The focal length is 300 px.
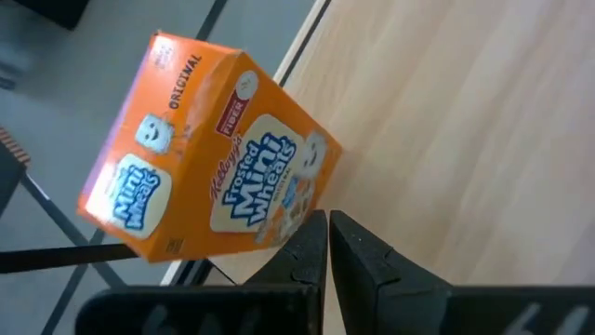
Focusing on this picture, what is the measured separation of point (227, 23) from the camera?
1.41 meters

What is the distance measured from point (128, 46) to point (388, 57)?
71.10 inches

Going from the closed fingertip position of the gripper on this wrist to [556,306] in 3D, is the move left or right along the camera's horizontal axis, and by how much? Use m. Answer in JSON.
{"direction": "right", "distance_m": 0.020}

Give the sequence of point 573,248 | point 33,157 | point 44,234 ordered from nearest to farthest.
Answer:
1. point 573,248
2. point 44,234
3. point 33,157

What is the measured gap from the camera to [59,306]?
146.2 cm

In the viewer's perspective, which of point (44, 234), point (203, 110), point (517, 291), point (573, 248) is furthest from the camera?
point (44, 234)

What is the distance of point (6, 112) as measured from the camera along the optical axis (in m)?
1.93

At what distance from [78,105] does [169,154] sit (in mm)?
2012

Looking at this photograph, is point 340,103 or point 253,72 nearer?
point 253,72

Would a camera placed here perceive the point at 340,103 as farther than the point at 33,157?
No

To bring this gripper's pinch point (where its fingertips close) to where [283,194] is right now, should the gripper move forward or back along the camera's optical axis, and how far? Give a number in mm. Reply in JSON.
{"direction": "forward", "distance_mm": 44}

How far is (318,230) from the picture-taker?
0.09 m

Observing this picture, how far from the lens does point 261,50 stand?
1292 mm

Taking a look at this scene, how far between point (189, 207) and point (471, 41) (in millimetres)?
187

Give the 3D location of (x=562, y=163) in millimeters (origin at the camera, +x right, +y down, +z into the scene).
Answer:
(138, -4, 157)

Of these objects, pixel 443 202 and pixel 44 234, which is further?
pixel 44 234

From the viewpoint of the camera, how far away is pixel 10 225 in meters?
1.70

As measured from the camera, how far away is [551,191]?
15.7 centimetres

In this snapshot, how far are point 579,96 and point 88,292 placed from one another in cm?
179.8

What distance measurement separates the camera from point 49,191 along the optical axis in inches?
64.60

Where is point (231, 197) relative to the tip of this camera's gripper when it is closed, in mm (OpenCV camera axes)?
(-38, -8, 11)

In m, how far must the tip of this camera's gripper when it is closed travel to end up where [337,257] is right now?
0.02

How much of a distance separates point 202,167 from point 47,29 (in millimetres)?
2545

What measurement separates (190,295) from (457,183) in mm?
173

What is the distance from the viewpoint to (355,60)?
0.682 ft

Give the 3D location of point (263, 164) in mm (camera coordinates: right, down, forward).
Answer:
(-16, -3, 128)

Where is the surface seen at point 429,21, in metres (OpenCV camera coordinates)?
(0.084, -0.096, 0.193)
